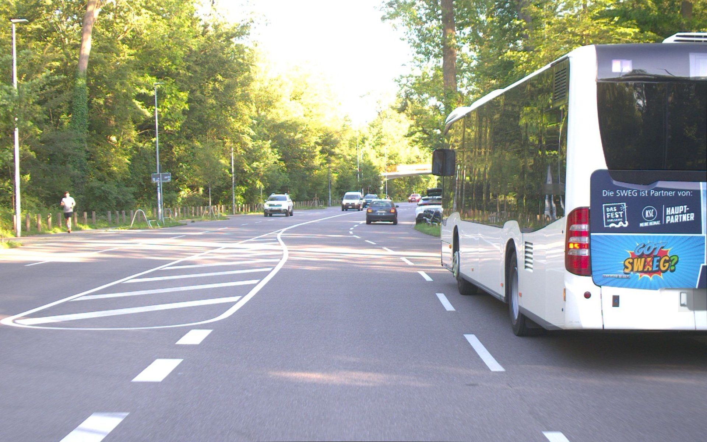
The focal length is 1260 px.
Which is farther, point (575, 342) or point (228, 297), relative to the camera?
point (228, 297)

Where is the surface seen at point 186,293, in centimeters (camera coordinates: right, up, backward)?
(-274, -128, -2105)

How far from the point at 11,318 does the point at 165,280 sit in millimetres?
7532

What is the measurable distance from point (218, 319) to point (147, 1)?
64043 mm

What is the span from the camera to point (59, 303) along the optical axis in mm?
18923

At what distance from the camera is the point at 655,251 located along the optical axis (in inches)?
396

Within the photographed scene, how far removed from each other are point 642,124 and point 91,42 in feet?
237

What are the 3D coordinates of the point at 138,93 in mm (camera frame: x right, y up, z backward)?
(-13297, 7634, -78776)

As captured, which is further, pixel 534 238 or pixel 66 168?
pixel 66 168

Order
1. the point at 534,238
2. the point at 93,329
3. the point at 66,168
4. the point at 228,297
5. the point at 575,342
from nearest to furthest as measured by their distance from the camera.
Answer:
the point at 575,342 → the point at 534,238 → the point at 93,329 → the point at 228,297 → the point at 66,168

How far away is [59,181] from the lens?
229 ft

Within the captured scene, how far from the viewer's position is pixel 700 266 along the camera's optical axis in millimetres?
10079

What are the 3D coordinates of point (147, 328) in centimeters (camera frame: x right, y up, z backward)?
(-248, -136, -1536)

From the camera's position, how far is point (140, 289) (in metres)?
21.8

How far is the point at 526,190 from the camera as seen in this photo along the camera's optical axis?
13.9 metres

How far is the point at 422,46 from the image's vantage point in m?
52.3

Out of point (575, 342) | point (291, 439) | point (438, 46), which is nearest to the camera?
point (291, 439)

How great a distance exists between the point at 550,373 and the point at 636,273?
6.71ft

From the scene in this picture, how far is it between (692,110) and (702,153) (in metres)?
0.35

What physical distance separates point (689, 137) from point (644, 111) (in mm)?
413

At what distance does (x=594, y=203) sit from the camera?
10.2m

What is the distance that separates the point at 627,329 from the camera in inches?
396

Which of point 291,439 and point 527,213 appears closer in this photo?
point 291,439
